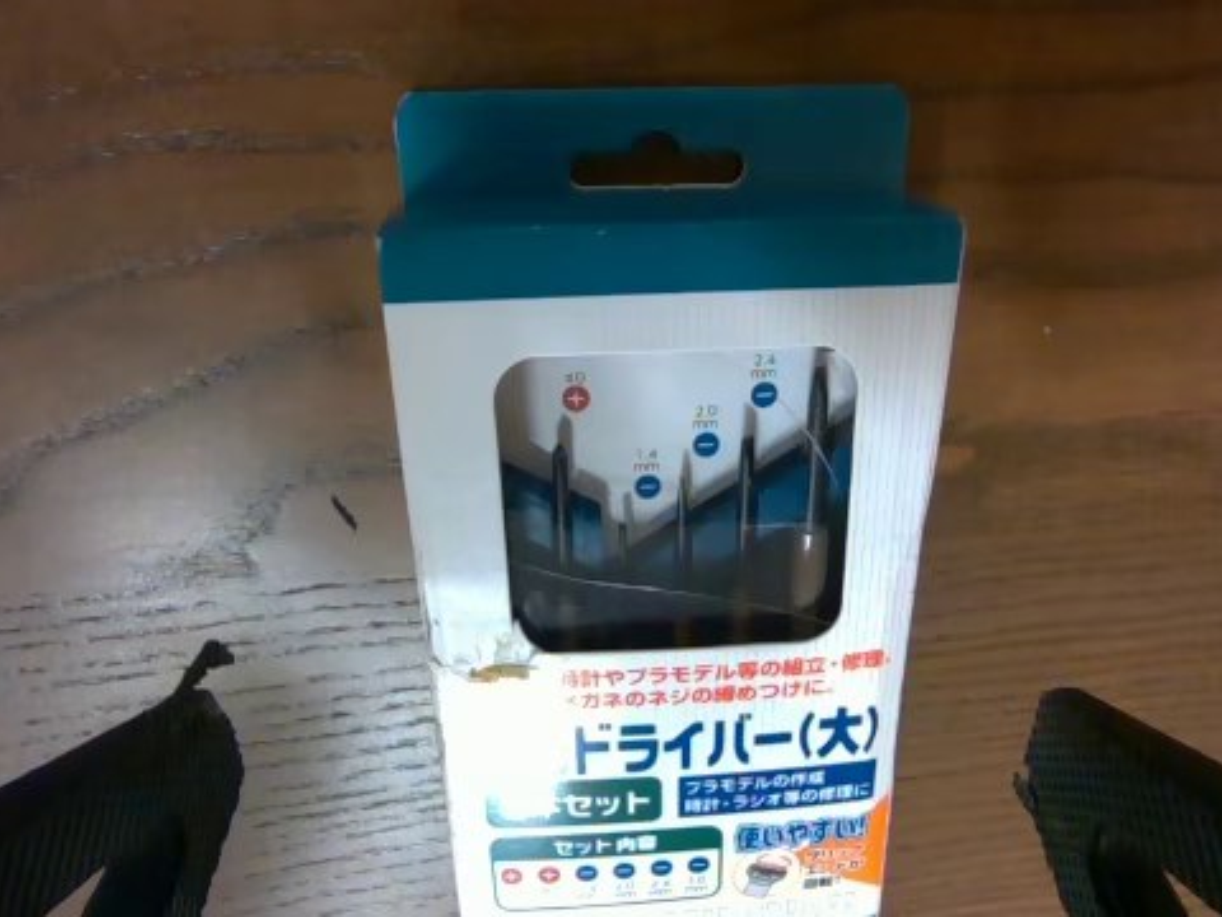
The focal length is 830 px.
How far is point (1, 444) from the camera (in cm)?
12.6
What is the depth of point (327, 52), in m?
0.11
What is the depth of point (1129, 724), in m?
0.08
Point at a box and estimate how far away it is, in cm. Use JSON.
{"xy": [673, 276], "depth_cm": 10.8}
